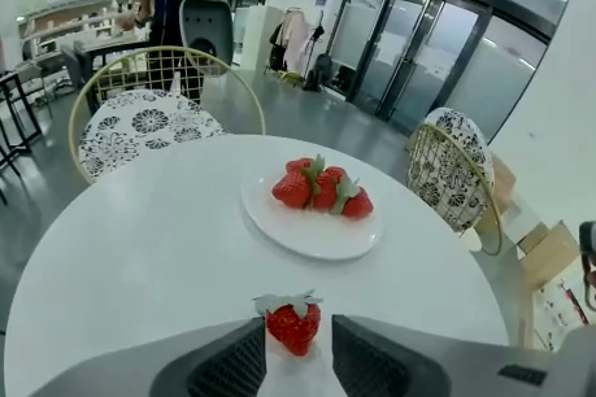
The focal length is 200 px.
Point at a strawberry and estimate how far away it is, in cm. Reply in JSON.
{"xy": [292, 318], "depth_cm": 10.6}
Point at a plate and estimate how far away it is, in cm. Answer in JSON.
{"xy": [313, 235], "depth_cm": 17.0}
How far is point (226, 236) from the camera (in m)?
0.155
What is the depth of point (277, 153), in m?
0.252
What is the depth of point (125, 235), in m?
0.128
